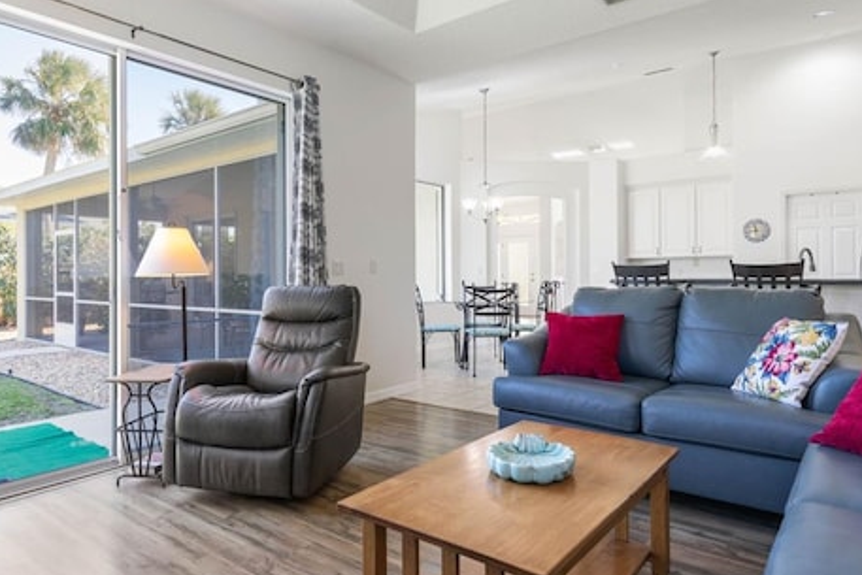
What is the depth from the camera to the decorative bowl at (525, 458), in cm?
174.7
